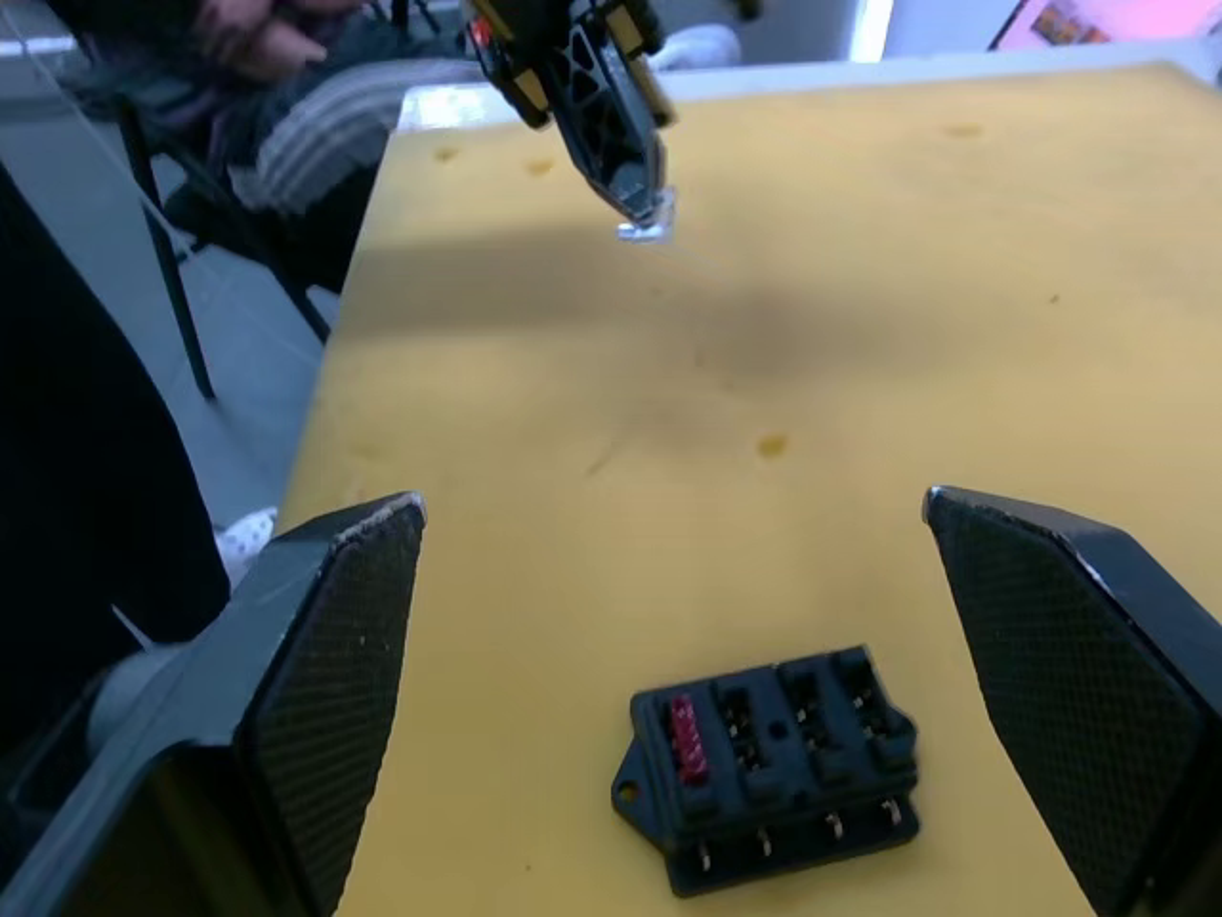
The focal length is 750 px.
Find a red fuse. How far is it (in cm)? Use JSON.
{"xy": [694, 765], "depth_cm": 17.0}
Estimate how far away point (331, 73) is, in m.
0.88
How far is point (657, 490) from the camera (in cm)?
26.1
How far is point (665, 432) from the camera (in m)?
0.28
